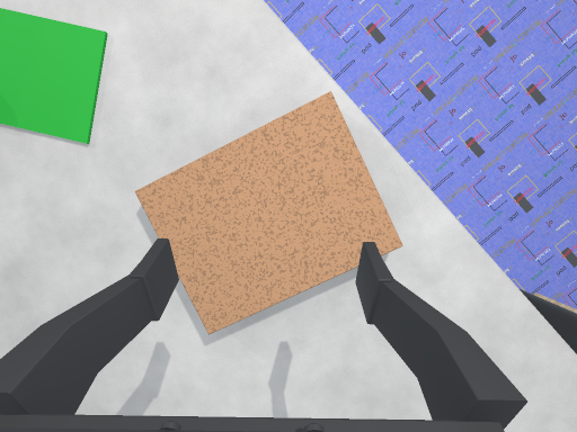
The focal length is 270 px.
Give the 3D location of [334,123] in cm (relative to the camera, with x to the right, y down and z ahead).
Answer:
(3.3, -6.8, 20.1)

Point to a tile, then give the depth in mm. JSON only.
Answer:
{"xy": [49, 74], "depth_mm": 225}

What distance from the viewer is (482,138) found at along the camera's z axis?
42.73 inches

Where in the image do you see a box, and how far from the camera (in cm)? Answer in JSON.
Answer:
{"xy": [269, 214], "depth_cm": 20.8}

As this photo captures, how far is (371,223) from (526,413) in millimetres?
218

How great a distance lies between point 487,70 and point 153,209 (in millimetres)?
1346

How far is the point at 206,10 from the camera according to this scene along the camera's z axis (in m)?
0.22

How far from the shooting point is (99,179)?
0.23 meters

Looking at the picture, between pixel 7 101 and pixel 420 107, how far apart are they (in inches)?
46.95

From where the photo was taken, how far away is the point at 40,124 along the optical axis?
22.9 centimetres

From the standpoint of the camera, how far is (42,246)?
9.46 inches

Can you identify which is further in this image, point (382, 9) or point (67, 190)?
point (382, 9)

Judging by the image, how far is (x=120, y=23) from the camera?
0.22m

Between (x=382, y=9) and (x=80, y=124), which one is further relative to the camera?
(x=382, y=9)

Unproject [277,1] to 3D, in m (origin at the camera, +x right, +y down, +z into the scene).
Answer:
(-0.042, -0.843, 1.077)

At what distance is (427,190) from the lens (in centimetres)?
22.3

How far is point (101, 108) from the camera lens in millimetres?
229

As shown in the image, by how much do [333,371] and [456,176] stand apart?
1113mm
